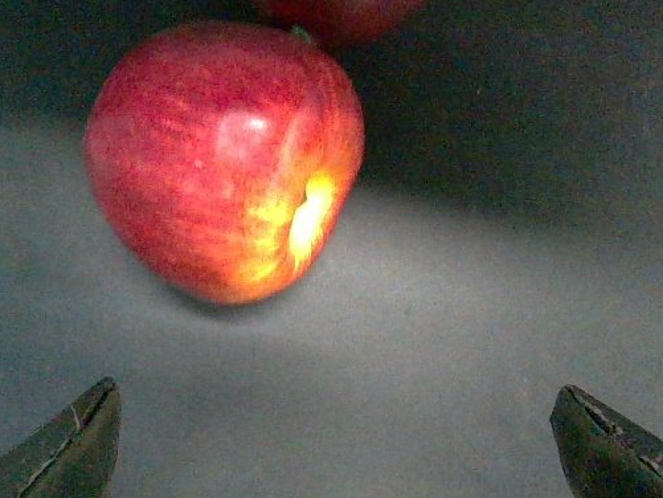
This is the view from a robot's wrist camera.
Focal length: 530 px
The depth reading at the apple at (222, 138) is 122mm.
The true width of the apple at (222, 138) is 73mm.
